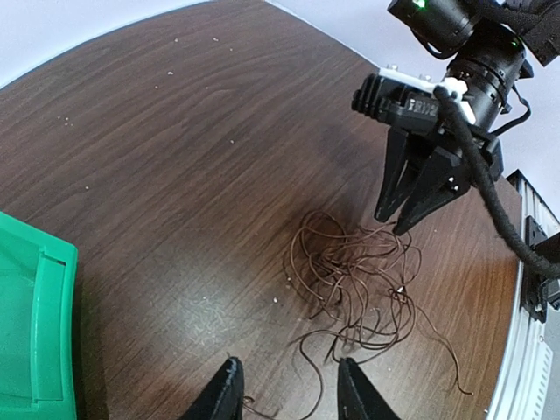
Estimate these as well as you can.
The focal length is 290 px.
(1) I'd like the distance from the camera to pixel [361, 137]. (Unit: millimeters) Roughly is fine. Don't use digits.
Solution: three hundred fifty-five millimetres
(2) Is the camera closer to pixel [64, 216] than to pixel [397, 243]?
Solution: yes
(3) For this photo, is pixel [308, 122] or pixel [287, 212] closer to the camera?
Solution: pixel [287, 212]
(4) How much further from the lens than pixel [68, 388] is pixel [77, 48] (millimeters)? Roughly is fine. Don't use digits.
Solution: one hundred seventy-one millimetres
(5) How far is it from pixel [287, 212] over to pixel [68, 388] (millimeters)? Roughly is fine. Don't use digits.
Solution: two hundred twenty-six millimetres
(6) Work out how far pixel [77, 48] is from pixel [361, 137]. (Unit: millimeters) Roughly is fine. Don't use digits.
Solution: four hundred nineteen millimetres
